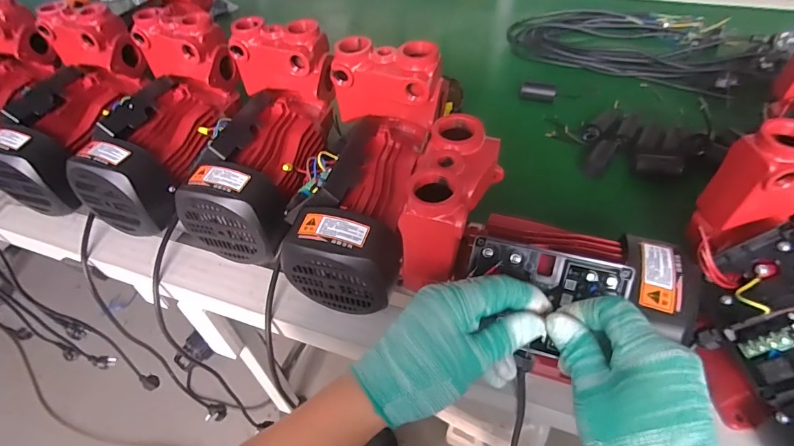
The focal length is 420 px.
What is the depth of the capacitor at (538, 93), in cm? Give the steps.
Opposite edges: (519, 89), (557, 94)
Real size ≈ 6.4 cm
Size in the image = √((557 − 519)² + (94 − 89)²) = 38 px
Distance from the camera = focal length × real size ÷ size in the image = 420 × 6.4 ÷ 38 = 70.7 cm
